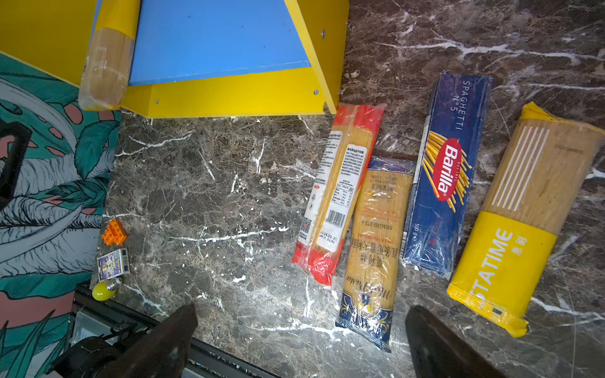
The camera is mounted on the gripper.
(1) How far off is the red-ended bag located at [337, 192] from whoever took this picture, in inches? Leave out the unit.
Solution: 13.4
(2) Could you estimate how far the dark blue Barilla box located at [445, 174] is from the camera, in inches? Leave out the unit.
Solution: 11.5
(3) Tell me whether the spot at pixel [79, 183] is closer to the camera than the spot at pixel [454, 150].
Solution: nope
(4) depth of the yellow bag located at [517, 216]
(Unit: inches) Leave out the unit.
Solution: 10.8
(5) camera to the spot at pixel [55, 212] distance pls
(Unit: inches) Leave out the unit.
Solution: 21.6
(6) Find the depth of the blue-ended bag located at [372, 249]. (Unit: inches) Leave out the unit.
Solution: 12.7
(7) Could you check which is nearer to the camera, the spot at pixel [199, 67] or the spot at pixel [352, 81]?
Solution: spot at pixel [199, 67]
